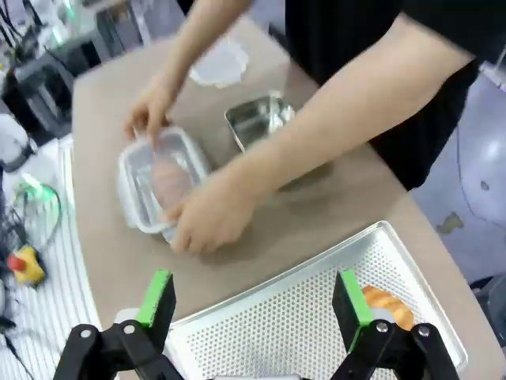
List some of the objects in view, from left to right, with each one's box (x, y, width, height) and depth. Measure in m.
1. bread roll: [151, 157, 41, 54], 0.479 m
2. perforated metal tray: [166, 222, 301, 158], 0.392 m
3. translucent plastic lid: [190, 37, 59, 51], 0.682 m
4. stainless steel container: [225, 91, 70, 61], 0.578 m
5. bread roll: [362, 286, 52, 45], 0.369 m

